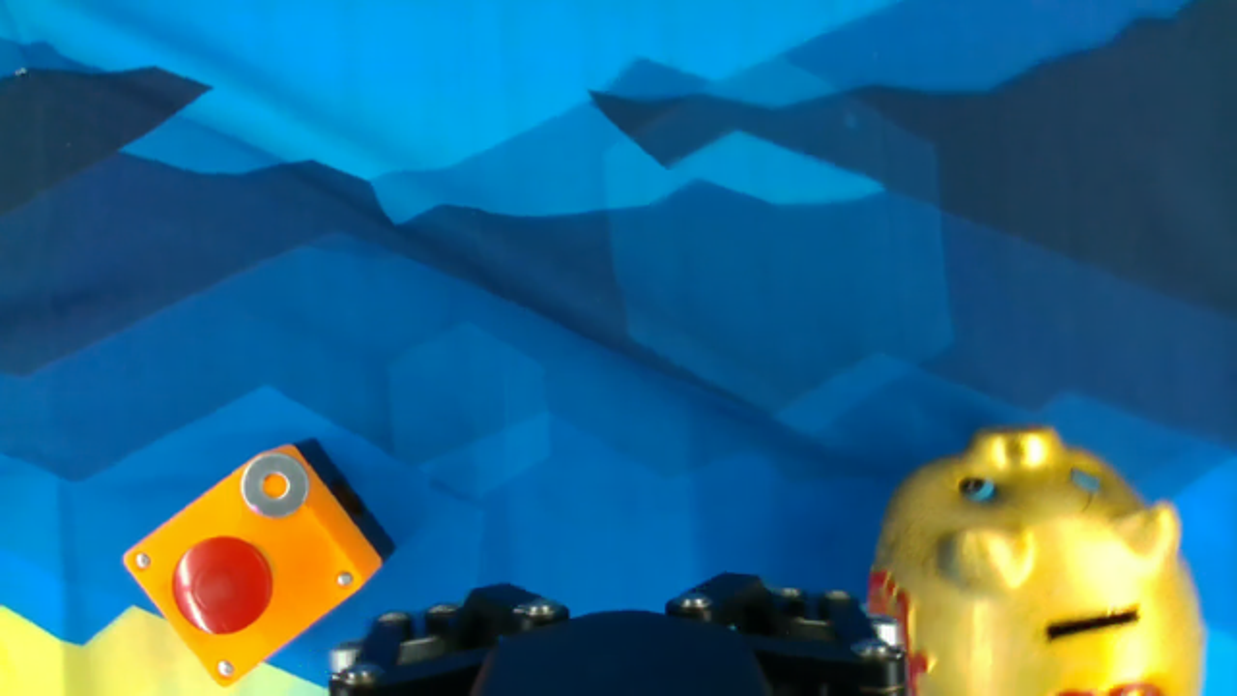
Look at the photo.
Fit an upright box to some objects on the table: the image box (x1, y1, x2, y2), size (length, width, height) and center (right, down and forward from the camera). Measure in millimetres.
- orange button box: [124, 443, 390, 686], [82, 72, 77], [-157, 92, 396] mm

